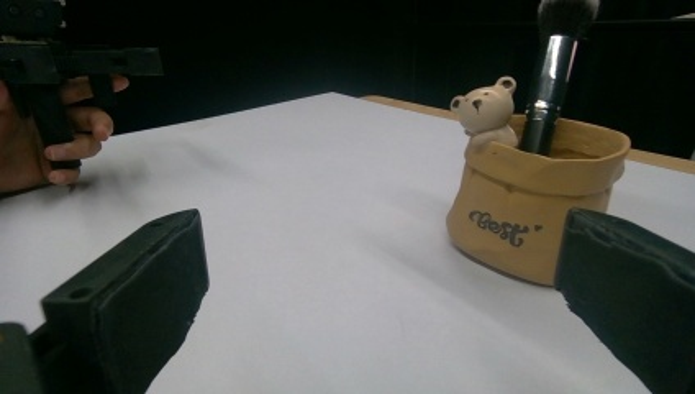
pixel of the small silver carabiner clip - can't see any small silver carabiner clip
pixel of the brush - column 553, row 74
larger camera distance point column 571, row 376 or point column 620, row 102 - point column 620, row 102
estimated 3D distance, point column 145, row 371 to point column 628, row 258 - 9.2 centimeters
